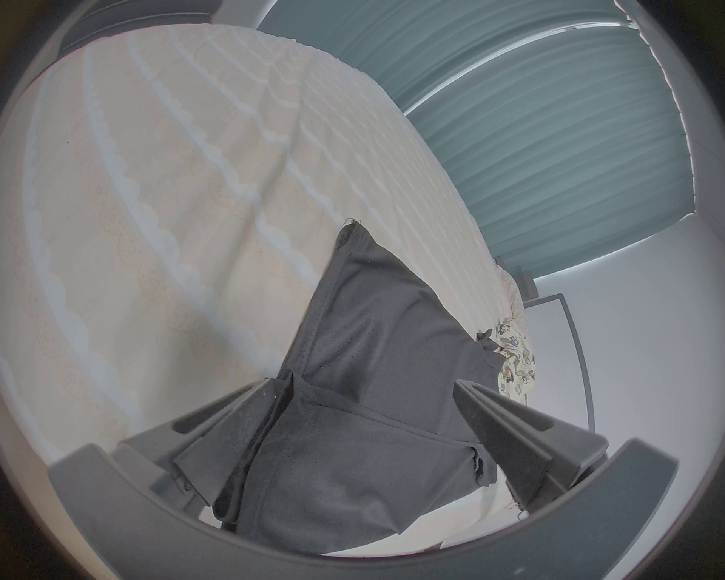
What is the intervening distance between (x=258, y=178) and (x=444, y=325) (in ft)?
1.053

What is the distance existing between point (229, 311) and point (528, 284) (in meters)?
2.068

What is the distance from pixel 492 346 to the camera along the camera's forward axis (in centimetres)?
46.3

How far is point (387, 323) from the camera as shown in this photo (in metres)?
0.192

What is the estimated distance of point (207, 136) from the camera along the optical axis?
11.8 cm

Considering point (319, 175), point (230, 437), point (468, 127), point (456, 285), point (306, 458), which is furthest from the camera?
point (468, 127)

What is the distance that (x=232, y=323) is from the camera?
0.110 metres

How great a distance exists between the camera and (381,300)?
0.678 ft

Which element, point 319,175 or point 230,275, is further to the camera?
point 319,175

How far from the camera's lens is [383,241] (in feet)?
0.853

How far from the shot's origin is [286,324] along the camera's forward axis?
13.7 centimetres

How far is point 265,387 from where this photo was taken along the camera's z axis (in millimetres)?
88

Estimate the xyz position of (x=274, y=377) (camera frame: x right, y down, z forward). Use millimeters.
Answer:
(-59, 59, 119)

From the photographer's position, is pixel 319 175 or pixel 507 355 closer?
pixel 319 175

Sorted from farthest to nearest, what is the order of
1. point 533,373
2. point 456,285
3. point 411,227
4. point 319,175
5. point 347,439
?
point 533,373 → point 456,285 → point 411,227 → point 319,175 → point 347,439

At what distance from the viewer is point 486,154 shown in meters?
1.052

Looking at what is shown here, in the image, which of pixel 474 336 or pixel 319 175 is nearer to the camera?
pixel 319 175

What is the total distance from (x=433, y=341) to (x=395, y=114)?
3.041 feet

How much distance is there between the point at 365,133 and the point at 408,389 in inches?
18.60

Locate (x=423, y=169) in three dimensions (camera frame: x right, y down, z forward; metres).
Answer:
(0.208, -0.411, 0.586)

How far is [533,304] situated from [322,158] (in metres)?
1.899

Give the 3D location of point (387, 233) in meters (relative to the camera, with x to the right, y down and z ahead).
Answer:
(0.036, -0.081, 0.272)

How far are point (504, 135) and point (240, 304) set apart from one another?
1.667m
